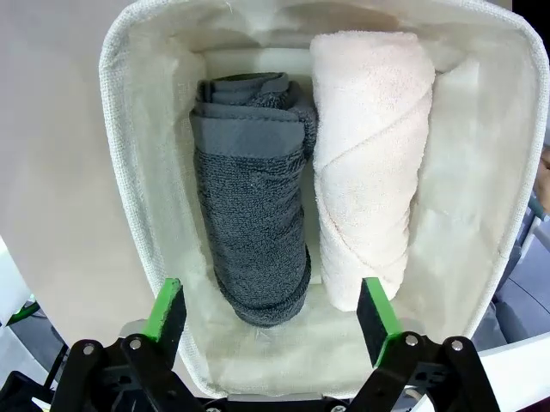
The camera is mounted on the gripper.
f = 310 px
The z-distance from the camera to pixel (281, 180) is 18.6 centimetres.
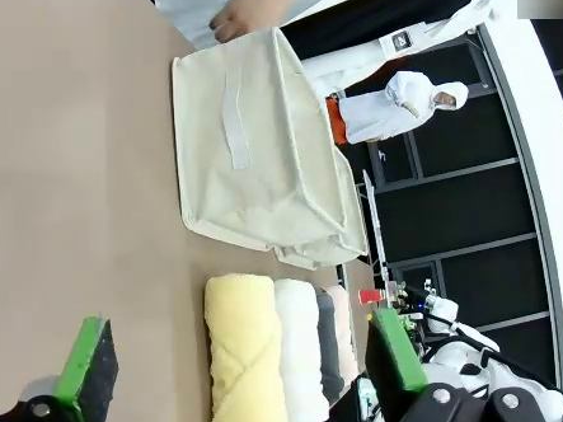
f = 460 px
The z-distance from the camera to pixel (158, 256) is 42.3 centimetres.
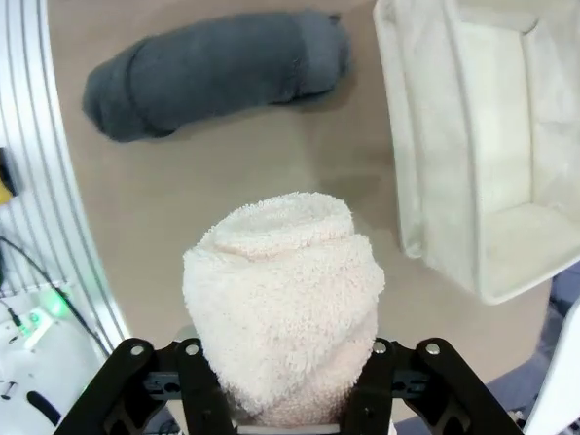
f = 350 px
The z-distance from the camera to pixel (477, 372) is 45.6 centimetres.
